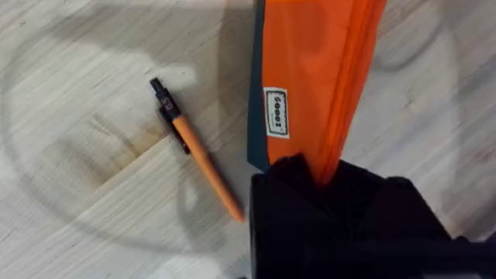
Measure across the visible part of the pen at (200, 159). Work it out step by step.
Actual size ≈ 14.3 cm
Edges: (151, 79), (239, 221)
Size in pixels = √((239 − 151)² + (221 − 79)²) = 167 px
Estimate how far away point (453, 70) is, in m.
0.289
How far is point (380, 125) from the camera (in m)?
0.282
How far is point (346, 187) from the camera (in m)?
0.165
